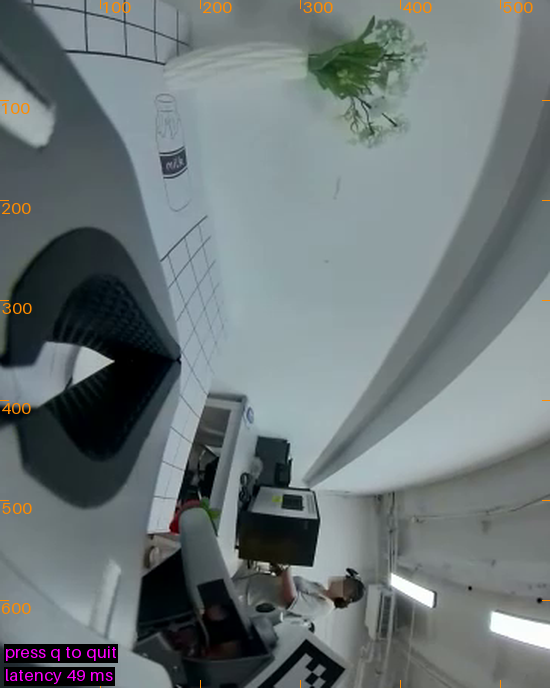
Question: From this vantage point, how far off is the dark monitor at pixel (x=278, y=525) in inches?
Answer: Roughly 41.4 in

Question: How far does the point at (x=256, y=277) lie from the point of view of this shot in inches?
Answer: Roughly 23.7 in

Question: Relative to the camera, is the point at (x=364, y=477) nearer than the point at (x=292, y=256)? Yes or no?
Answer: No

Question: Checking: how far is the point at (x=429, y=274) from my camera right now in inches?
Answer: Roughly 19.5 in

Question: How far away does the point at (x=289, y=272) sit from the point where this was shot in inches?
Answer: Roughly 22.7 in

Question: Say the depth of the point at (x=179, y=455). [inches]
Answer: Roughly 17.6 in

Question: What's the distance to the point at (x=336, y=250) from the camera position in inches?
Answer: Roughly 20.0 in

